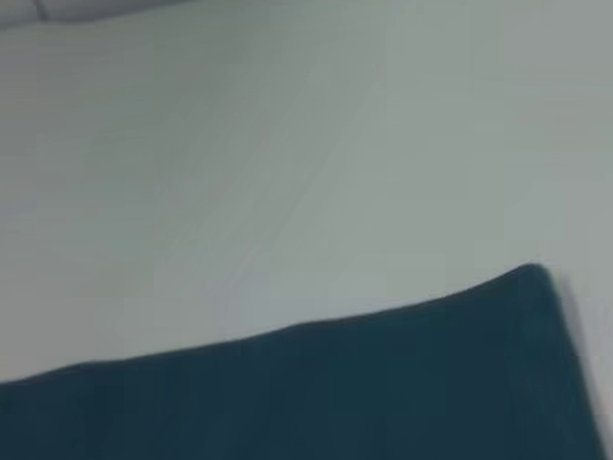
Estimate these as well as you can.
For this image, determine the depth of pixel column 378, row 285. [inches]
19.6 in

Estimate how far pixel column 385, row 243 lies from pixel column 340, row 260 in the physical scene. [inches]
0.9 in

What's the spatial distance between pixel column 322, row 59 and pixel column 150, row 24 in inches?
7.7 in

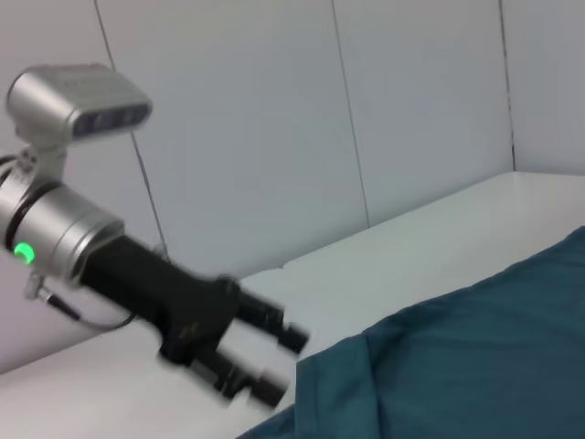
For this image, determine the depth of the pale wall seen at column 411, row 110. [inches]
41.8 in

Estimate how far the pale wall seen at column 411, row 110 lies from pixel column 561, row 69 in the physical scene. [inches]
11.2 in

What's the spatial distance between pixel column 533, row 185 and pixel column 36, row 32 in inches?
35.1 in

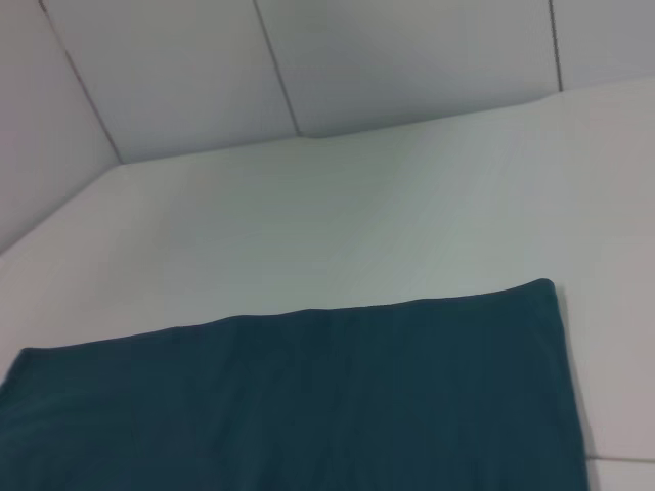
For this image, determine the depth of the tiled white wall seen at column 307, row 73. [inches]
36.2 in

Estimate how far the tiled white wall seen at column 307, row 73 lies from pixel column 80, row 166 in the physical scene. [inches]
18.1 in

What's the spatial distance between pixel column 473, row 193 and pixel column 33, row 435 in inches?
18.9 in

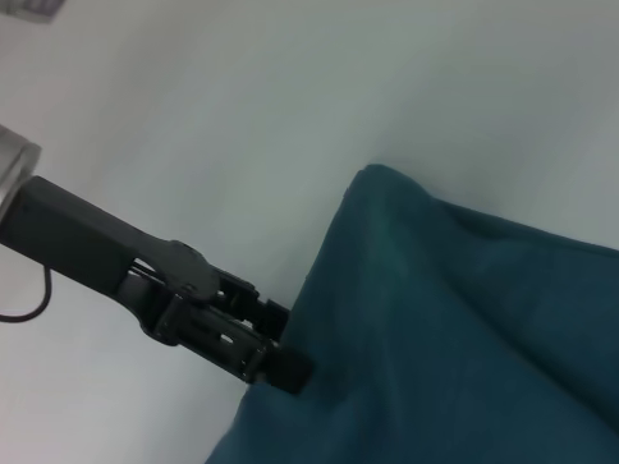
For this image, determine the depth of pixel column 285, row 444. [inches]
15.3 in

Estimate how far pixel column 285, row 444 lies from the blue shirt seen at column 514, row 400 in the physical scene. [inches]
4.6 in

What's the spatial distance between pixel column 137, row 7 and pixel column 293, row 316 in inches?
14.0 in

